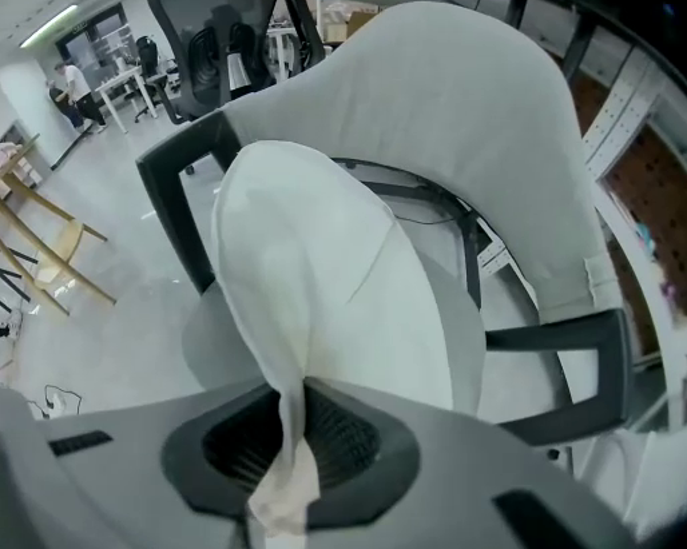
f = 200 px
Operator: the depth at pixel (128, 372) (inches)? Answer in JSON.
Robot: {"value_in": 18.9}
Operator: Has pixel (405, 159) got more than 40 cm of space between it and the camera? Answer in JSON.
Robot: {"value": false}
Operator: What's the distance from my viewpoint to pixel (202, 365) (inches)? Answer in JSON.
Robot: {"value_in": 8.5}
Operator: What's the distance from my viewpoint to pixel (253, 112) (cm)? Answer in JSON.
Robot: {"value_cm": 18.8}
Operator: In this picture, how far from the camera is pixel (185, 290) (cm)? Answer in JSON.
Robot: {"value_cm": 68.8}
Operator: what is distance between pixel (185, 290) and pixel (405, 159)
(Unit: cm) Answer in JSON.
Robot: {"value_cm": 89.4}
